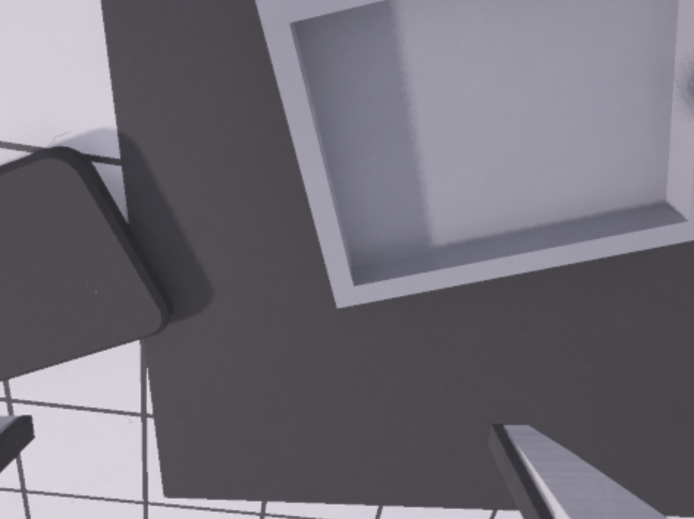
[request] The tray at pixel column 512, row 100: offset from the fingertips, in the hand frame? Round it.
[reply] 7 cm to the right / 7 cm up / 6 cm forward
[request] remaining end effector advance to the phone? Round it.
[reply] 7 cm
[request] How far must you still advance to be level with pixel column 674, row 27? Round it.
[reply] 6 cm
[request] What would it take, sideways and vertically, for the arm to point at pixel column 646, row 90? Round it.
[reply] 10 cm to the right / 7 cm up
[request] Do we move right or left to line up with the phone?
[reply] left
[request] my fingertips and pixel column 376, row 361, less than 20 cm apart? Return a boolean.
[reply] true
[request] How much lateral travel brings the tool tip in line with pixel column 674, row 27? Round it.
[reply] 11 cm to the right
